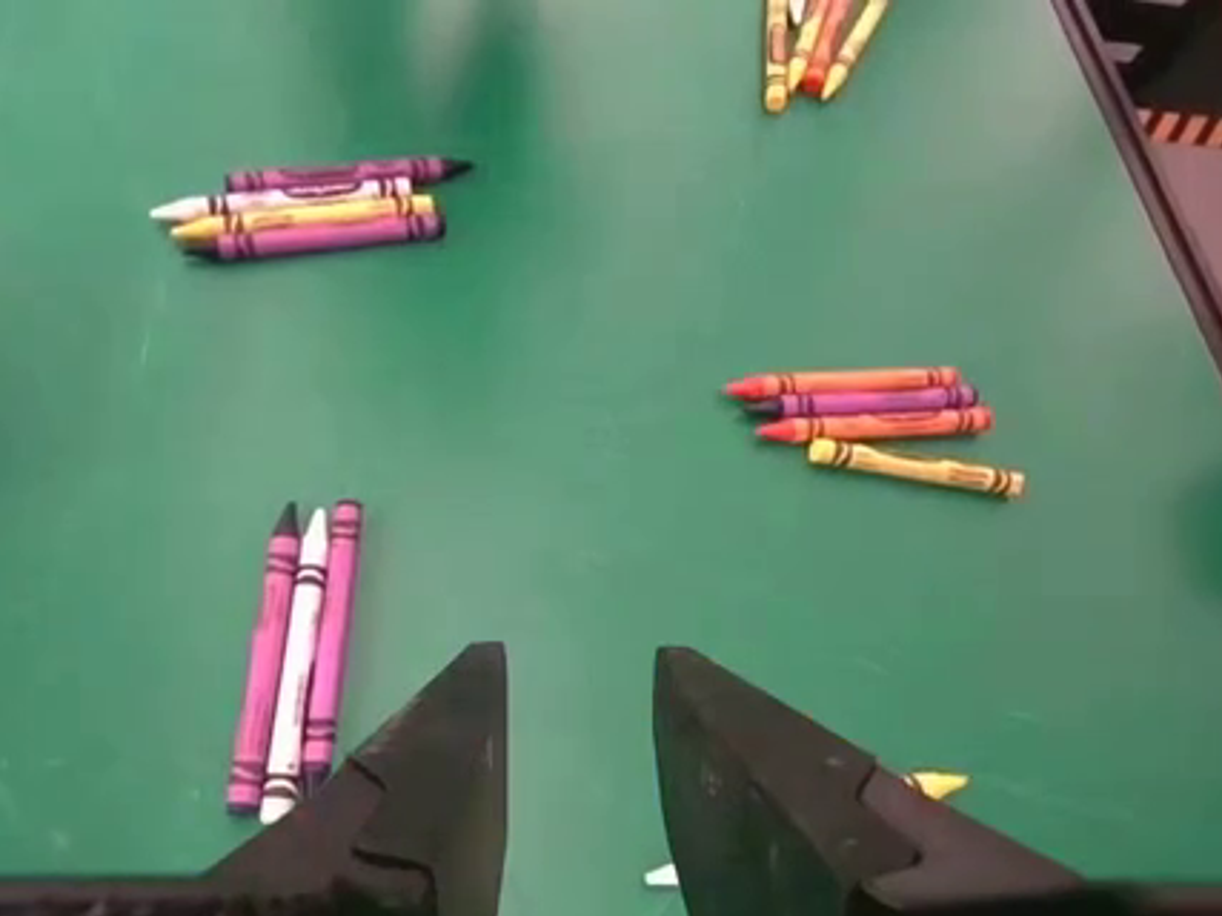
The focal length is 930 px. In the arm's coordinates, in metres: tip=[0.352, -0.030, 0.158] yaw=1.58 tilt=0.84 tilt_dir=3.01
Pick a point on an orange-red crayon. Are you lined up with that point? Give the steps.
Orange-red crayon: pixel (960, 419)
Where the gripper would land, going straight down: (448, 868)
Gap right in the image ~ 0.181 m
Gap up in the image ~ 0.156 m
Image right, in the arm's axes = (cos(yaw), sin(yaw)) = (cos(1.58), sin(1.58)) = (-0.009, 1.000)
Image up, in the arm's axes = (-sin(yaw), cos(yaw)) = (-1.000, -0.009)
Move = gap right * image right + gap up * image up = 0.181 * (-0.009, 1.000) + 0.156 * (-1.000, -0.009) = (-0.158, 0.180) m
Target = tip + move = (0.352, -0.030) + (-0.158, 0.180) = (0.194, 0.150) m
Length of the move = sqrt((-0.158)**2 + 0.180**2) = 0.240 m
Lined up (within 0.02 m)? 0.240 >= 0.02, so no
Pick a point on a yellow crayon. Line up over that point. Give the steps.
Yellow crayon: pixel (299, 216)
Where the gripper would land, going straight down: (448, 868)
Gap right in the image ~ -0.060 m
Gap up in the image ~ 0.212 m
Image right, in the arm's axes = (cos(yaw), sin(yaw)) = (cos(1.58), sin(1.58)) = (-0.009, 1.000)
Image up, in the arm's axes = (-sin(yaw), cos(yaw)) = (-1.000, -0.009)
Move = gap right * image right + gap up * image up = -0.060 * (-0.009, 1.000) + 0.212 * (-1.000, -0.009) = (-0.211, -0.062) m
Target = tip + move = (0.352, -0.030) + (-0.211, -0.062) = (0.141, -0.092) m
Length of the move = sqrt((-0.211)**2 + (-0.062)**2) = 0.220 m
Lined up to begin with (within 0.02 m)? 0.220 >= 0.02, so no
